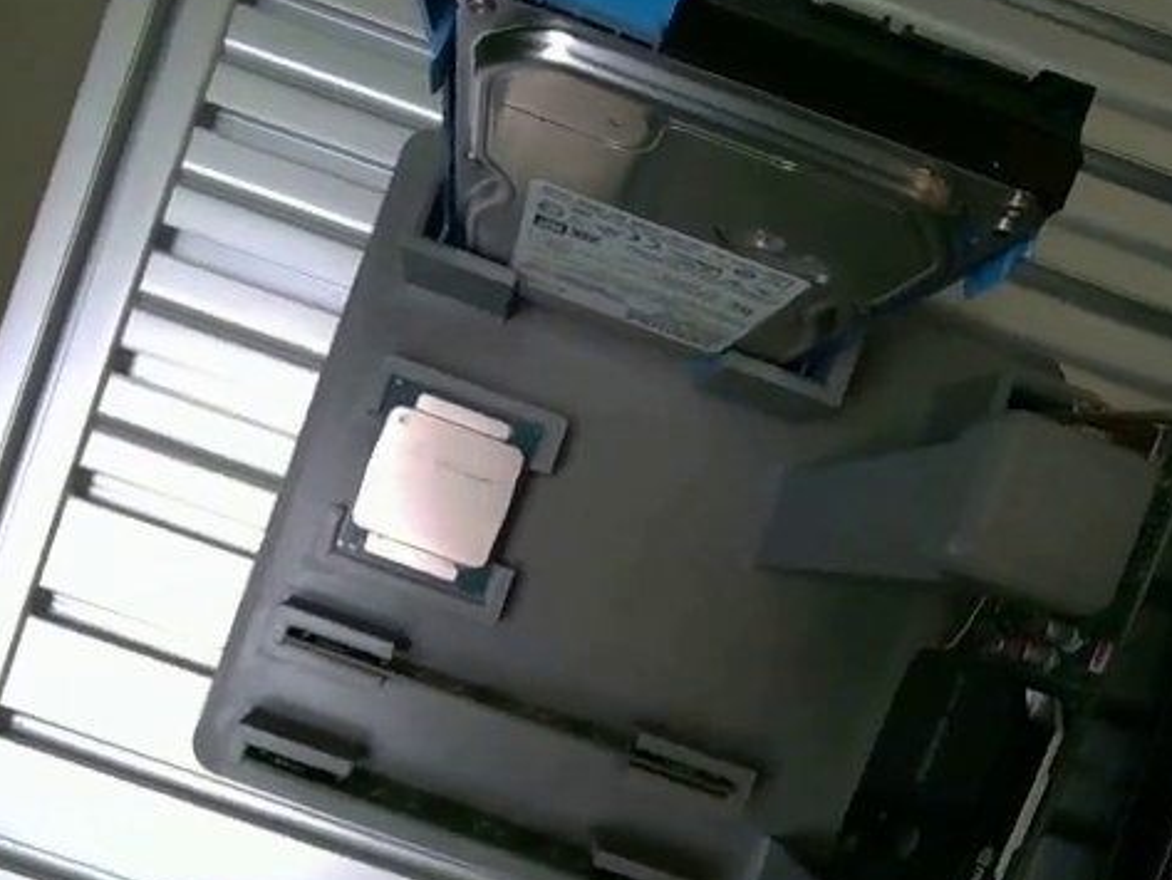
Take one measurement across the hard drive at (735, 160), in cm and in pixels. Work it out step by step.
Real size ≈ 10.3 cm
Edges: (456, 66), (1014, 255)
Apparent size = √((1014 - 456)² + (255 - 66)²) = 589 px
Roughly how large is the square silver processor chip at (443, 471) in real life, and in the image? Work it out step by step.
Real size ≈ 4.8 cm
Edges: (409, 565), (467, 409)
Apparent size = √((467 - 409)² + (565 - 409)²) = 166 px
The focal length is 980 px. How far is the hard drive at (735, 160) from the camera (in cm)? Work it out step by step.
Distance = focal length · real size / apparent size = 980 · 10.3 / 589 = 17.1 cm
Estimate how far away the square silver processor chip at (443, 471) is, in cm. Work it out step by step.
Distance = focal length · real size / apparent size = 980 · 4.8 / 166 = 28.3 cm
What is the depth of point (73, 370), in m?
0.304
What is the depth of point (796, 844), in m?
0.299
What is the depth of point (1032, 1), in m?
0.305
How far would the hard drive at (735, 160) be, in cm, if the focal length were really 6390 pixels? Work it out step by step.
Distance = focal length · real size / apparent size = 6390 · 10.3 / 589 = 111.7 cm
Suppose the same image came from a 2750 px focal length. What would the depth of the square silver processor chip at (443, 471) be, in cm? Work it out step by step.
Distance = focal length · real size / apparent size = 2750 · 4.8 / 166 = 79.5 cm
